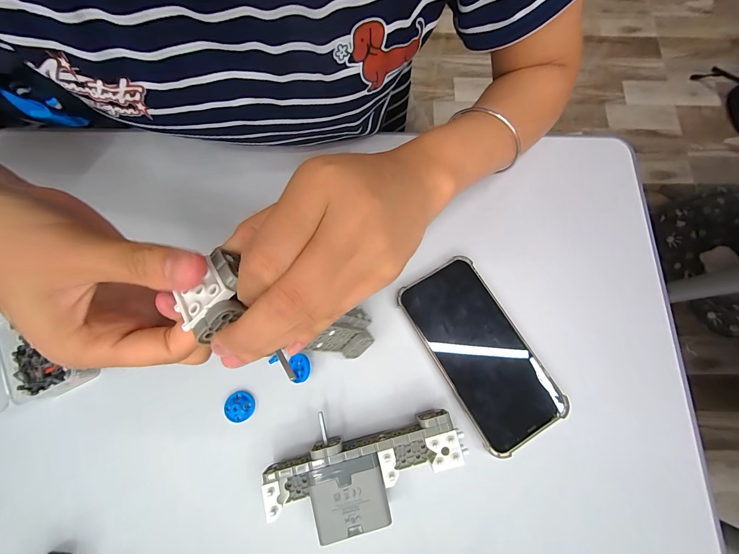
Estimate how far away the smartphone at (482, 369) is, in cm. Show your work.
Edge pixels: (432, 272), (534, 437)
Actual size across the line of sight: about 17.4 cm
Apparent size = sqrt((534 - 432)^2 + (437 - 272)^2) = 194 px
Focal length: about 310 px
Depth = focal length * actual size / apparent size = 310 * 17.4 / 194 = 27.8 cm
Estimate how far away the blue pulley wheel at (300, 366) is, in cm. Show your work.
Edge pixels: (299, 353), (299, 383)
Actual size across the line of sight: about 2.6 cm
Apparent size = 383 - 353 = 30 px
Depth = focal length * actual size / apparent size = 310 * 2.6 / 30 = 26.9 cm
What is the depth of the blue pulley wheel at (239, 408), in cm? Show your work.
Edge pixels: (239, 390), (239, 423)
Actual size across the line of sight: about 2.8 cm
Apparent size = 423 - 390 = 33 px
Depth = focal length * actual size / apparent size = 310 * 2.8 / 33 = 26.3 cm
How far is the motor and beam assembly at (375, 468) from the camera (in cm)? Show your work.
Edge pixels: (262, 495), (461, 436)
Actual size across the line of sight: about 16.5 cm
Apparent size = sqrt((461 - 262)^2 + (495 - 436)^2) = 208 px
Depth = focal length * actual size / apparent size = 310 * 16.5 / 208 = 24.6 cm
